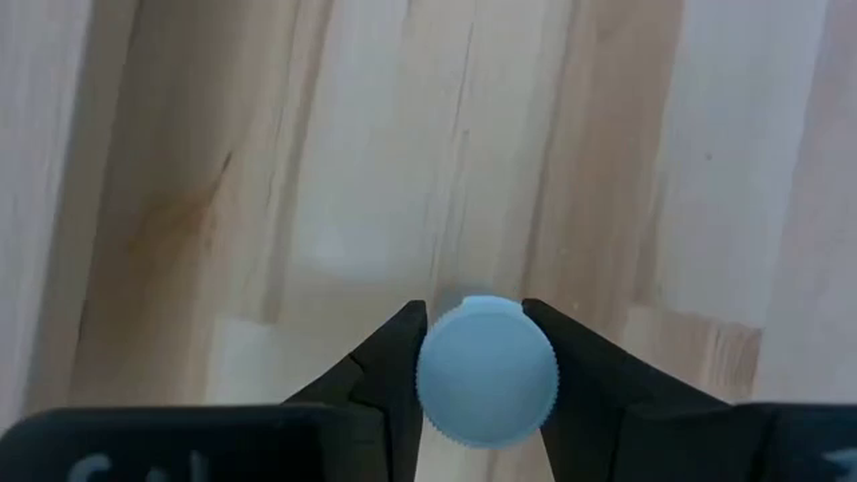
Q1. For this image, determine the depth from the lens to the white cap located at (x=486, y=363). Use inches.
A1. ~3.0 inches

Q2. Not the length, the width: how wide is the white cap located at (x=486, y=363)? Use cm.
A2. ~2.5 centimetres

